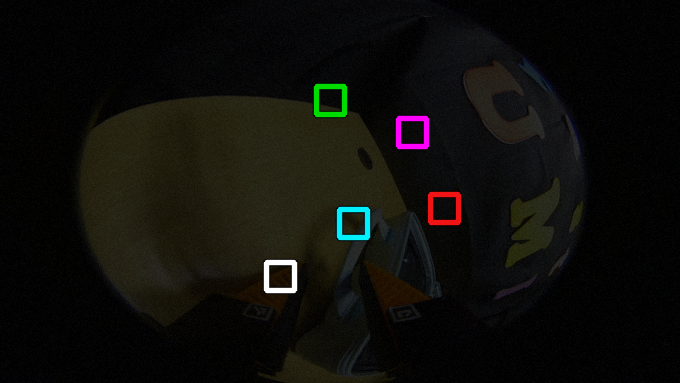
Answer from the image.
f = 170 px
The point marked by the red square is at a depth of 0.418m.
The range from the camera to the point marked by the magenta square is 0.386m.
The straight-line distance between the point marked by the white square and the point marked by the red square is 0.475m.
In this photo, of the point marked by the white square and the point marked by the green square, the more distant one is the point marked by the green square.
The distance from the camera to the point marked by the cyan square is 0.238m.
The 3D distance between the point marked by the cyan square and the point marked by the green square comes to 0.451m.
